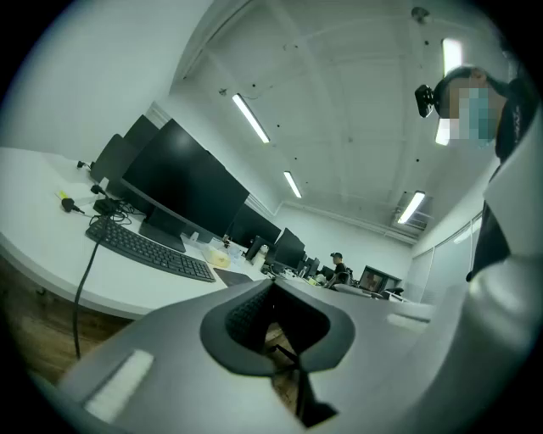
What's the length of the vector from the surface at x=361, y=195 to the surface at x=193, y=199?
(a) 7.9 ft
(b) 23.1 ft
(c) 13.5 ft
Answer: c
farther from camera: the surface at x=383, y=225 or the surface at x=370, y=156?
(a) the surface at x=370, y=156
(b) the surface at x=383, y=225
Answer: b
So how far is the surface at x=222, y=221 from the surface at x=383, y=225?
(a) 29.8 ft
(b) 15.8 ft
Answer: b
